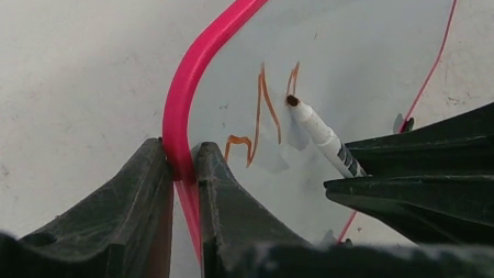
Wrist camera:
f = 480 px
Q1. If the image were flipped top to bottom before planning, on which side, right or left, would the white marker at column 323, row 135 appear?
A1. right

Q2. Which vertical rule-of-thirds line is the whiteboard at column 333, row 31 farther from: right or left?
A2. left

